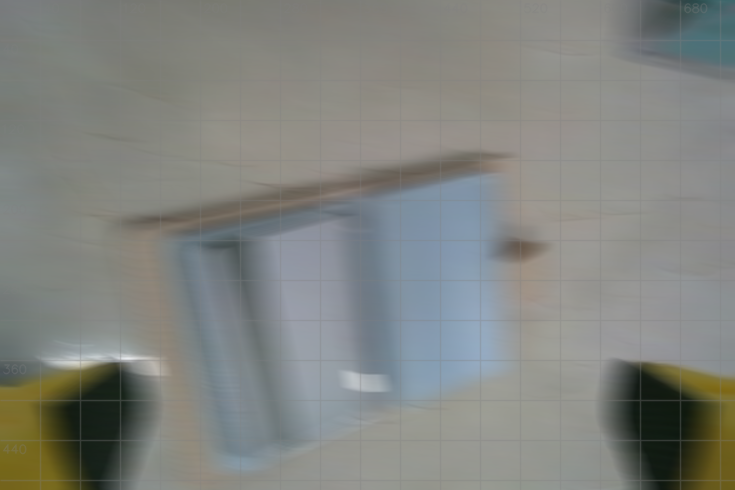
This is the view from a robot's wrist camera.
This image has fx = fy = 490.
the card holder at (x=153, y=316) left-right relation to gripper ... left
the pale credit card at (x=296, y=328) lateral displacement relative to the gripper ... left: 3 cm
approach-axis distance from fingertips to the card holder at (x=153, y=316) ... 7 cm
